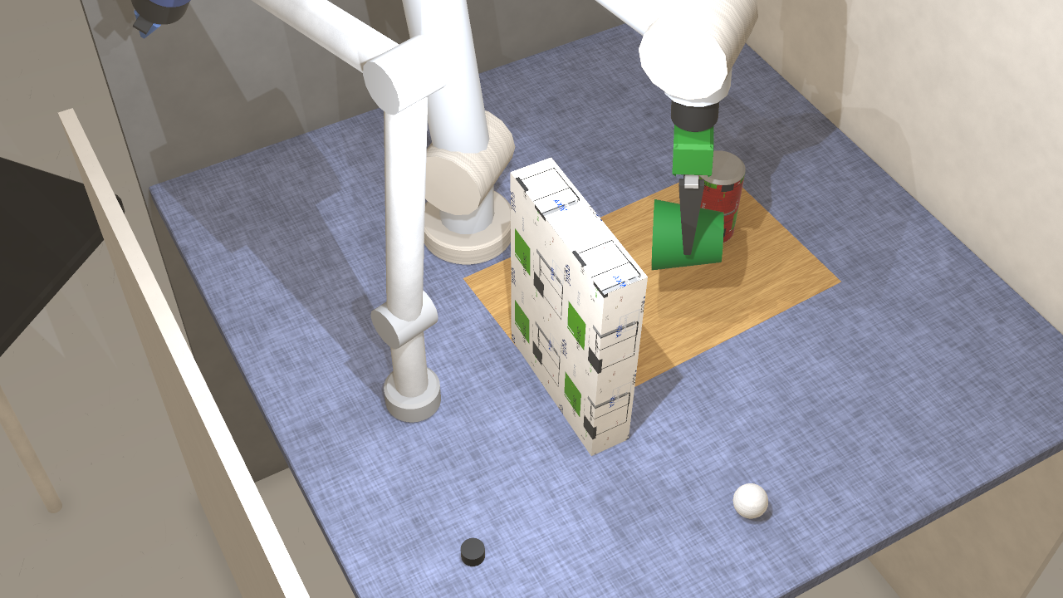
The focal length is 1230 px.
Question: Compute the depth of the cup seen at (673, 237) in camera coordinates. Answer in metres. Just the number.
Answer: 1.50

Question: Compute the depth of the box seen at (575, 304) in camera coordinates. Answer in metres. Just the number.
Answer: 1.34

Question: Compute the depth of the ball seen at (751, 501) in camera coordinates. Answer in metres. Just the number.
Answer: 1.39

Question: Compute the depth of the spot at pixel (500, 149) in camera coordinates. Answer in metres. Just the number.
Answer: 1.60

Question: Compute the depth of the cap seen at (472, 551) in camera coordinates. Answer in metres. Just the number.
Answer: 1.37

